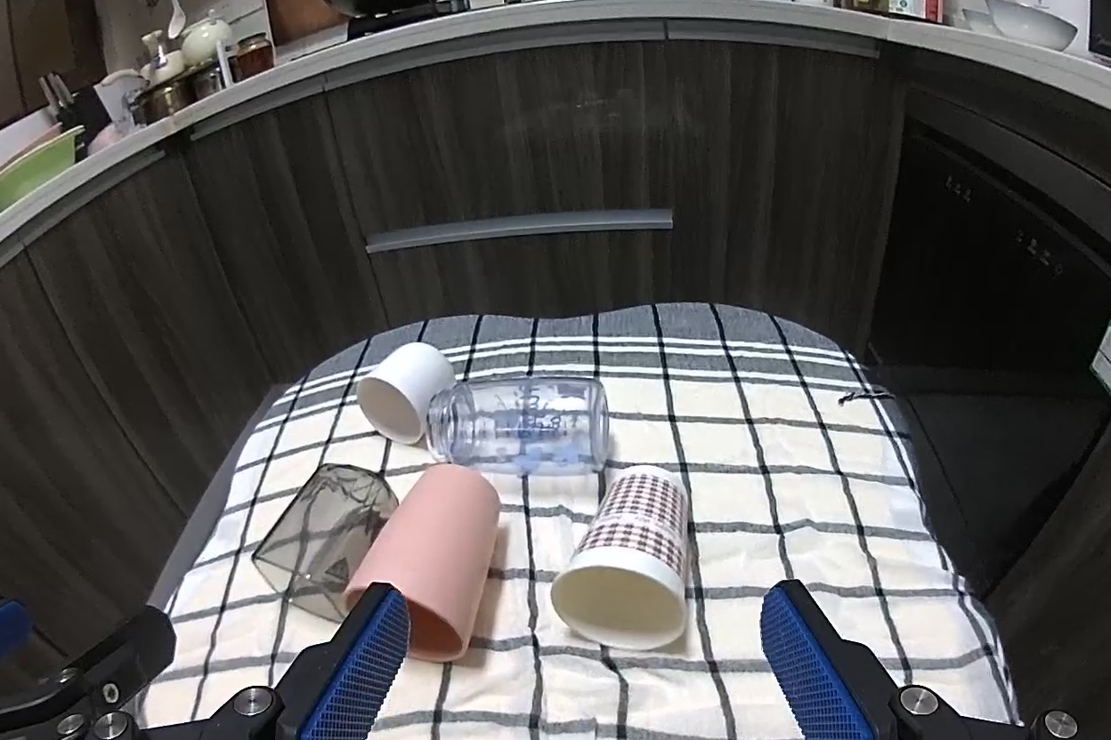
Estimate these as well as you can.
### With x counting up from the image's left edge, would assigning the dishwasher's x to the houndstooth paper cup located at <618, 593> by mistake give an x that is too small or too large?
too large

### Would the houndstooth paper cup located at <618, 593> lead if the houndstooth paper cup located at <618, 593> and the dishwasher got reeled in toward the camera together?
yes

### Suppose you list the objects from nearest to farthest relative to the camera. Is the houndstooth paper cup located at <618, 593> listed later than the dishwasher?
no

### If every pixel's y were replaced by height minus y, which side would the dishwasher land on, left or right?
right

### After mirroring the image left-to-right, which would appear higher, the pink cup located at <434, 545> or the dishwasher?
the dishwasher

